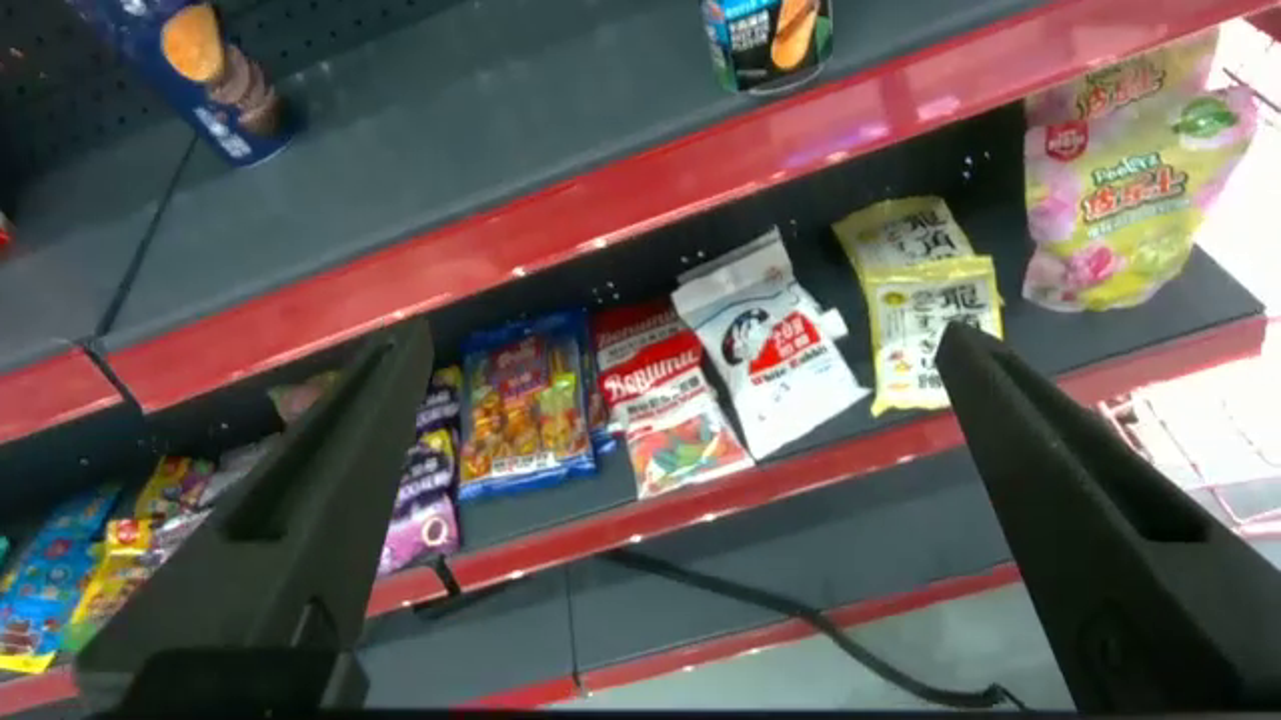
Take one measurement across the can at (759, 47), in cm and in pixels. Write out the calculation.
Real size ≈ 6.1 cm
Endpoints: (711, 47), (831, 47)
Size in pixels = 831 - 711 = 120 px
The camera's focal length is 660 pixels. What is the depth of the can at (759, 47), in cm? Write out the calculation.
Depth = focal length * real size / size in pixels = 660 * 6.1 / 120 = 33.5 cm
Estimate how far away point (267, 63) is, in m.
0.572
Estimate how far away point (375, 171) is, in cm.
41.9
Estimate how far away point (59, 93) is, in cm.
57.3
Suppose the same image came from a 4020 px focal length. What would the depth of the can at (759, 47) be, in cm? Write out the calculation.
Depth = focal length * real size / size in pixels = 4020 * 6.1 / 120 = 204.3 cm
